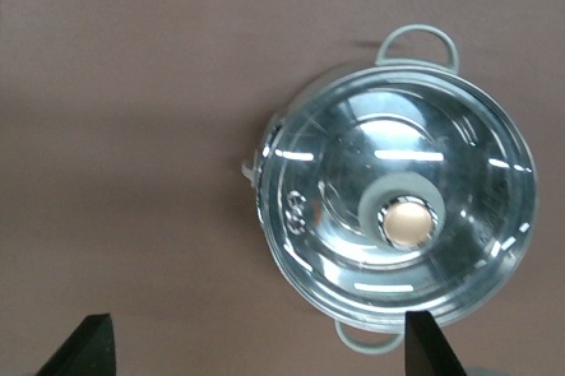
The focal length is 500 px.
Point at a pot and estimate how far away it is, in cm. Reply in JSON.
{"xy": [393, 224], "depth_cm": 38.3}
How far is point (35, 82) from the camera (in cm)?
56.3
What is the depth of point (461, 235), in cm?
49.2
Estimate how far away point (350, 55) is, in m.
0.544
